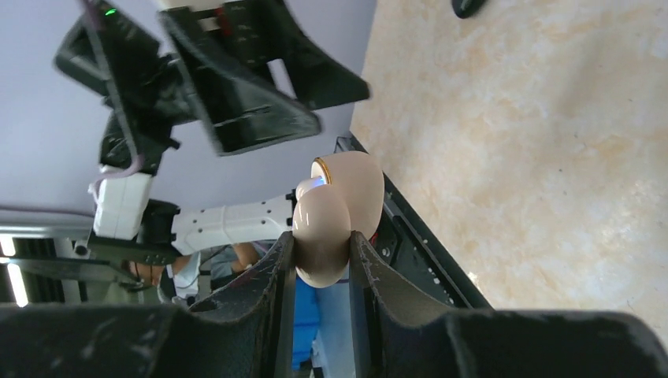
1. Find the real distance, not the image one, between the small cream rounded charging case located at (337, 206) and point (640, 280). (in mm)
221 millimeters.
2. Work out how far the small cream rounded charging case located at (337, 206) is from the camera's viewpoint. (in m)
0.127 meters.
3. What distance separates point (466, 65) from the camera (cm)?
39.4 centimeters.
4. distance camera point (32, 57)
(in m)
0.631 meters.
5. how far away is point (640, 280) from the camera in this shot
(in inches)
8.5 inches.
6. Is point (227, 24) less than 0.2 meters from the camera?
No.
